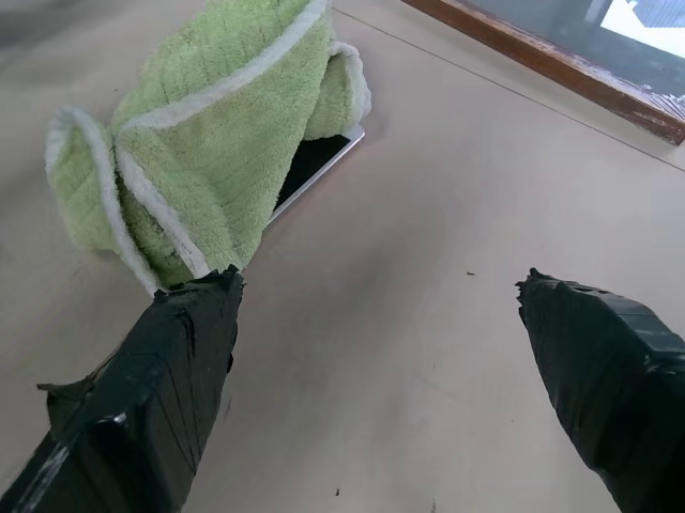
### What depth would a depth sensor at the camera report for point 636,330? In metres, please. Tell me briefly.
0.067 meters or so.

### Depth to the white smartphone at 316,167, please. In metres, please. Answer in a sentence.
I'd say 0.245 meters.

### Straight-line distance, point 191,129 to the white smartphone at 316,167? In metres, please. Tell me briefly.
Looks like 0.072 meters.

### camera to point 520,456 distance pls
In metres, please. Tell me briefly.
0.165 meters from the camera.

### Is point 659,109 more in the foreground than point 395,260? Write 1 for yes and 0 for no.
0

